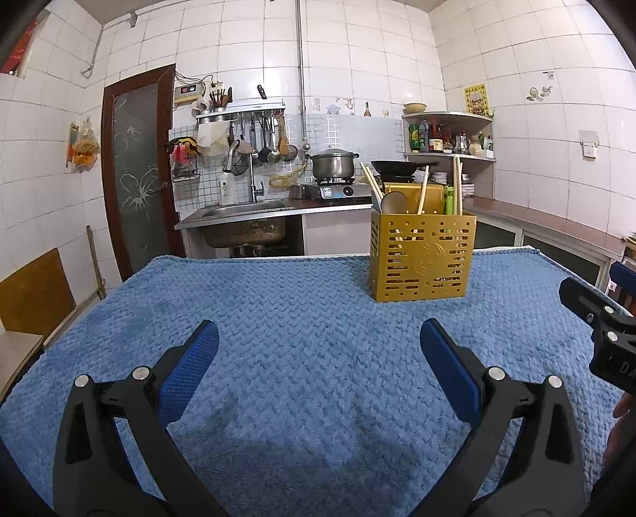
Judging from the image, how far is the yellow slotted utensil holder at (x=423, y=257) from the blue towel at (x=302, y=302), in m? The distance is about 0.187 meters.
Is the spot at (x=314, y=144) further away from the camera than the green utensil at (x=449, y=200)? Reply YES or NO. YES
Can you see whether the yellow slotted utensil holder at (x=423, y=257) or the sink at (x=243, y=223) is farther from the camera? It would be the sink.
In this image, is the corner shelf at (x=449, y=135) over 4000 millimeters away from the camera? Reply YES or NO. NO
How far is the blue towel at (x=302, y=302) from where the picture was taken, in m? The depth is 0.356 meters.
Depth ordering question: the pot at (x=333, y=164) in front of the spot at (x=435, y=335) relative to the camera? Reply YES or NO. NO
